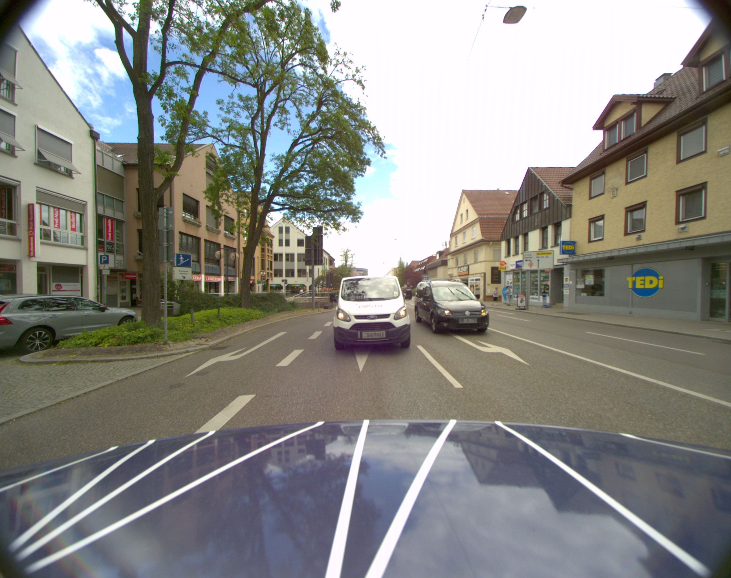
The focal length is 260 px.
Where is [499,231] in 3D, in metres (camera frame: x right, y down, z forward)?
(15.55, -7.11, 30.19)

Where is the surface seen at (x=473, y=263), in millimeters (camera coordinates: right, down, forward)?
(13710, -3699, 33057)

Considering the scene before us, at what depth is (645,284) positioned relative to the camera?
12.7m

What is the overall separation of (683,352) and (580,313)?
416 inches

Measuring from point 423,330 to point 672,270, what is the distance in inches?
471

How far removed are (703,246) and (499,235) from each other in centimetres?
2069

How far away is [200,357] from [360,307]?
15.2 ft

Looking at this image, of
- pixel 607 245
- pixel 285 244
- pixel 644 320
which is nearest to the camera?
pixel 644 320

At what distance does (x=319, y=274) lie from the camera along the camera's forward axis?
5572 centimetres

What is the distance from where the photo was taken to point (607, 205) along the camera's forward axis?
1484 centimetres

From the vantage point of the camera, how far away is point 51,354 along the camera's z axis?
7.28 meters

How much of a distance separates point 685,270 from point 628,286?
2.49 metres

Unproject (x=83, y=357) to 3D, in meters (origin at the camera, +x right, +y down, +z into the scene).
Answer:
(-7.05, 1.63, 6.38)

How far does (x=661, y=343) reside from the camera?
7.58m

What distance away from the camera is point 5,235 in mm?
13505

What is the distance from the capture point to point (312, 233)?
671 inches

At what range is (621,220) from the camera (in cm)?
1395

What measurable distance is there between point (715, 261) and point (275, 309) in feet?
69.6

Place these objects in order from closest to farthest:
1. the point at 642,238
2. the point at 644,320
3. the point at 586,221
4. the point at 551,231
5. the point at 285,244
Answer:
1. the point at 644,320
2. the point at 642,238
3. the point at 586,221
4. the point at 551,231
5. the point at 285,244

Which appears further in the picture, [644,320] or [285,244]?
[285,244]

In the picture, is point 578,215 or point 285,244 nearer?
point 578,215

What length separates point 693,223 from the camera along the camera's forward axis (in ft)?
35.6

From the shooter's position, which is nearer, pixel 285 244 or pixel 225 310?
pixel 225 310
